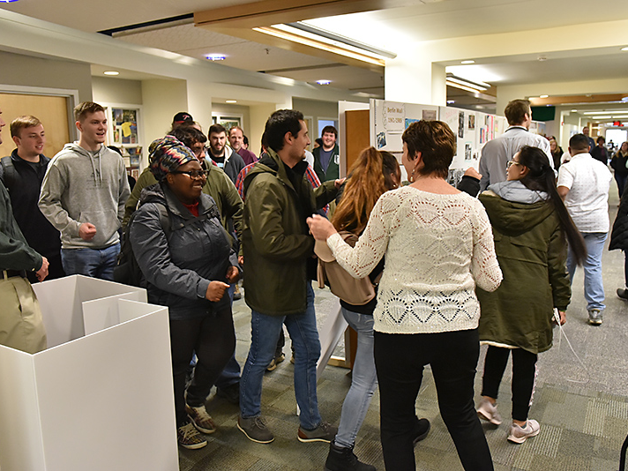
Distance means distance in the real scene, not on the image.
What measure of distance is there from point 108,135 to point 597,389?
7.14 m

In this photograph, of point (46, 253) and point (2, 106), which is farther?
point (2, 106)

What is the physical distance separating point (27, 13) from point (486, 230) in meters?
4.65

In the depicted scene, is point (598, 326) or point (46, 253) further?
point (598, 326)

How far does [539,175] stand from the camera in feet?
7.76

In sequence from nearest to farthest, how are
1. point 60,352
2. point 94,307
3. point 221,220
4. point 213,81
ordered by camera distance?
1. point 60,352
2. point 94,307
3. point 221,220
4. point 213,81

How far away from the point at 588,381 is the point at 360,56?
15.8 ft

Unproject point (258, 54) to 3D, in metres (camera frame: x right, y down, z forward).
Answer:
(-0.73, -2.42, 7.16)

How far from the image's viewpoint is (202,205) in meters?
2.43

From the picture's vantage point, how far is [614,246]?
4.49m

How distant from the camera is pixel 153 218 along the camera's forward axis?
2.26 m

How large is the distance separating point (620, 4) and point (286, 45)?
131 inches

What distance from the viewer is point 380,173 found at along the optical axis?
2122 millimetres

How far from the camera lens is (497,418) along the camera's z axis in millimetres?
2731

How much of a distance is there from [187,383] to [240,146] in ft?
11.8

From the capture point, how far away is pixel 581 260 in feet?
7.62

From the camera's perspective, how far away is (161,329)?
2058 millimetres

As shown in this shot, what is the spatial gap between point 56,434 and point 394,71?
6.59m

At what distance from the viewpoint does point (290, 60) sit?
782 cm

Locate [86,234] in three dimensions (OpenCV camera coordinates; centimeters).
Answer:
(-124, -1, 293)

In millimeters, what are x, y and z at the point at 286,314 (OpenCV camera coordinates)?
(-124, 352, 2392)

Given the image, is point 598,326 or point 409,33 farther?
point 409,33

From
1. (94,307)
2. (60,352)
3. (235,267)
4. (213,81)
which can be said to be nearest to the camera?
(60,352)
